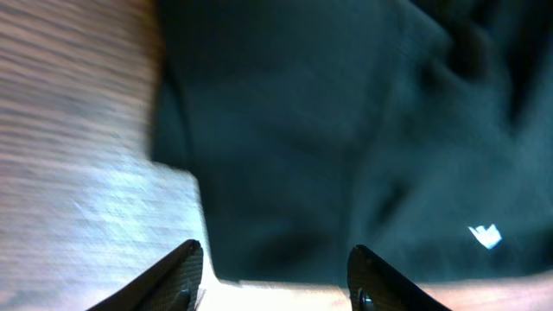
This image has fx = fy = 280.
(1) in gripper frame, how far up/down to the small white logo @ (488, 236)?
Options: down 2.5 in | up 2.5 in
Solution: down 2.5 in
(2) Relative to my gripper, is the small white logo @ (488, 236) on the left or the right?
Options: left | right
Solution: right
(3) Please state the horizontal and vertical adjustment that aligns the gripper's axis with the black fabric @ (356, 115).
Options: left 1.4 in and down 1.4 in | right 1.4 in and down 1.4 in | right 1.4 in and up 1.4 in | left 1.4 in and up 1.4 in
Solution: right 1.4 in and up 1.4 in
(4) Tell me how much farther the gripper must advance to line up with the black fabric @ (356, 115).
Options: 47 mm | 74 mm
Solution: 47 mm
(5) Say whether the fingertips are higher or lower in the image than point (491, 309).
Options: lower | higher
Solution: higher
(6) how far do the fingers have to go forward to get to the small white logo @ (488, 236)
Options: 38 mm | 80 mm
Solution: 80 mm
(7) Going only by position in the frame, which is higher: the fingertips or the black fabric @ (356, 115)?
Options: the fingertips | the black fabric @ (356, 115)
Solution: the black fabric @ (356, 115)
